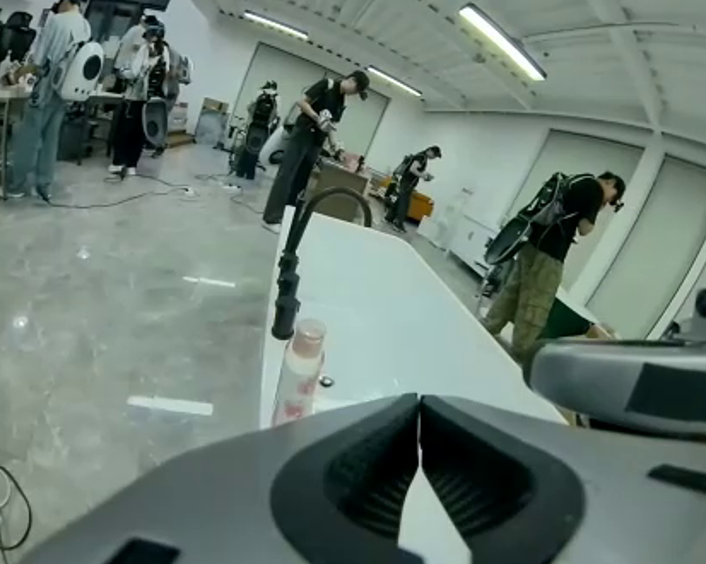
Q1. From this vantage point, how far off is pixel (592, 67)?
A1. 4.7 feet.

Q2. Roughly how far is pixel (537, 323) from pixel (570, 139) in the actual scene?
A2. 10.2 feet.

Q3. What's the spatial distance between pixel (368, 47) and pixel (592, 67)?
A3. 12.2 feet.

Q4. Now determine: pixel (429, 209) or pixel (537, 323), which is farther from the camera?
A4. Pixel (429, 209).

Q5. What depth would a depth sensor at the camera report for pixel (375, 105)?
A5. 15.6 feet.

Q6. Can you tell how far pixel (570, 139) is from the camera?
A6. 8.3 feet.

